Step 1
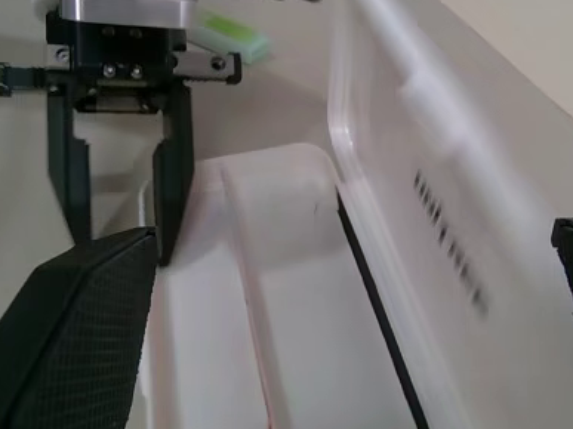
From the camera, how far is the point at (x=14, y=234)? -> 10.1 inches
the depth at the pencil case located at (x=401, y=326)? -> 9.2 inches
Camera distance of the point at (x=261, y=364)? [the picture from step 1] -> 8.9 inches
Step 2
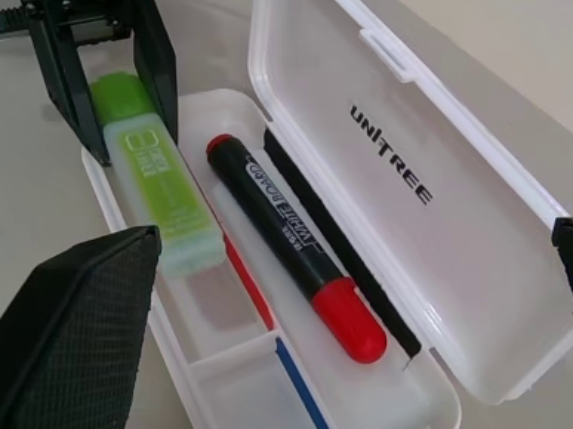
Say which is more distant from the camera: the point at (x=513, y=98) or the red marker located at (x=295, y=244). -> The point at (x=513, y=98)
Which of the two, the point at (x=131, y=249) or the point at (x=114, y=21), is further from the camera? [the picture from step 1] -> The point at (x=114, y=21)
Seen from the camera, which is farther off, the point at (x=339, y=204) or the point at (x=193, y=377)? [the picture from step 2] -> The point at (x=339, y=204)
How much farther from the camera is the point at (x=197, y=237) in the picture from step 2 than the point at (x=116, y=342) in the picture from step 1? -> 5.9 inches
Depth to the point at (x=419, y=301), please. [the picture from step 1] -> 9.1 inches
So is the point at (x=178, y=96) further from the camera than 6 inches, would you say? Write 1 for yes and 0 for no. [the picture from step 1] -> 1
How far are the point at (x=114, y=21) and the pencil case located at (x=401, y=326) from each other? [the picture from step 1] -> 6.1 inches
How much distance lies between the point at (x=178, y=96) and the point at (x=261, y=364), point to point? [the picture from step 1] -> 4.6 inches
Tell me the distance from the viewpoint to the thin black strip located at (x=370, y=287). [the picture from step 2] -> 9.7 inches
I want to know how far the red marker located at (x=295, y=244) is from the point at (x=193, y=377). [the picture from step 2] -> 2.7 inches
